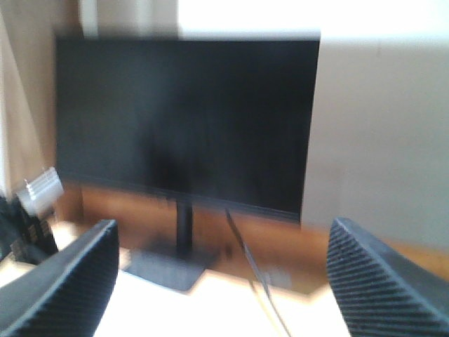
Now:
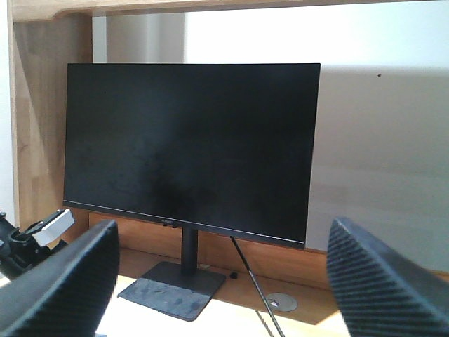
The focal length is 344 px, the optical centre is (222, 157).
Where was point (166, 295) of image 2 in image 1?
[161, 268]
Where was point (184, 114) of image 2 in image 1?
[178, 85]
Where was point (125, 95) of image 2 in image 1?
[117, 64]
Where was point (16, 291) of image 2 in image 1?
on the gripper
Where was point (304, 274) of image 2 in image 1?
[298, 247]
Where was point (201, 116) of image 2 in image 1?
[196, 88]
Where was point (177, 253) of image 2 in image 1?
[171, 224]
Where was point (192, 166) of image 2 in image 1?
[187, 139]
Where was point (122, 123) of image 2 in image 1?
[114, 95]
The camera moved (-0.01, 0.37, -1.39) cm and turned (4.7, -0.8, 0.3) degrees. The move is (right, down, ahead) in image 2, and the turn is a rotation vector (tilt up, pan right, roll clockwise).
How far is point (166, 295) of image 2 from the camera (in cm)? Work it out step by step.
Match in image 1: (161, 268)
Lens distortion: small
Without the rotation = (161, 268) rotated by (-4.7, 0.8, -0.3) degrees = (165, 300)
Shift in y = 300 - 295 = 5 px, too small to triangulate
Depth by eye ≈ 71.9 cm
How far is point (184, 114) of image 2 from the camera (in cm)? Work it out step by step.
Match in image 1: (178, 85)
Lens distortion: small
Without the rotation = (178, 85) rotated by (-4.7, 0.8, -0.3) degrees = (183, 114)
Shift in x = 183 - 184 = -1 px, too small to triangulate
Depth by eye ≈ 67.4 cm
